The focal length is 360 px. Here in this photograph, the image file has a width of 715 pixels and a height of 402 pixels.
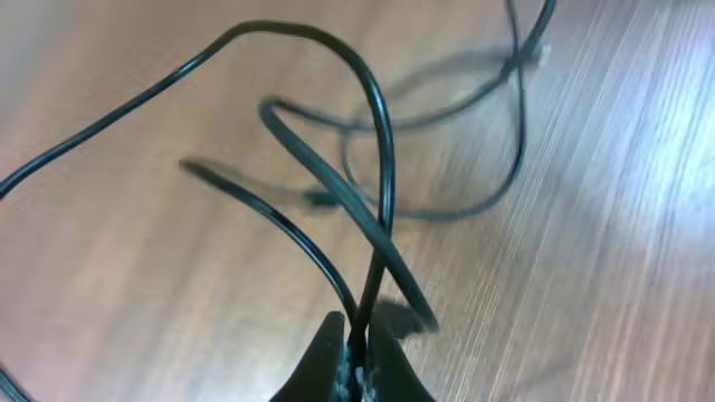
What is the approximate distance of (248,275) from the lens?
276 mm

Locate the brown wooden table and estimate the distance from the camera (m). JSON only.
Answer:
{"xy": [626, 223], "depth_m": 0.257}

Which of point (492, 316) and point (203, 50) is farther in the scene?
point (203, 50)

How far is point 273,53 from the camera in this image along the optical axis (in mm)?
315

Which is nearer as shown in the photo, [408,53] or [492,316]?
[492,316]

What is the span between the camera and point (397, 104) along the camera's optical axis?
29.3 centimetres

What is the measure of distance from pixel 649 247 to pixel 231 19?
1.258ft

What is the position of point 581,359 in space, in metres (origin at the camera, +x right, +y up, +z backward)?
(0.150, -0.106, -0.241)

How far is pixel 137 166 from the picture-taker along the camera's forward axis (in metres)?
0.305

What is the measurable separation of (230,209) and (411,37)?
20.7 cm

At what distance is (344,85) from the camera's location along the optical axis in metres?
0.302

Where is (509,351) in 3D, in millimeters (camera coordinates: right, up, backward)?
(104, -102, -247)

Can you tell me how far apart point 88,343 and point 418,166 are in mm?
290

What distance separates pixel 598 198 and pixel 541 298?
86 mm

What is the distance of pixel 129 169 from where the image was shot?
30.6 cm

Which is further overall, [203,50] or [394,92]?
[203,50]

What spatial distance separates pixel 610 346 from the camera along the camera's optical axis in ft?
0.791

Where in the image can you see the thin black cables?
(384, 203)

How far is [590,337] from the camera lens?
243mm
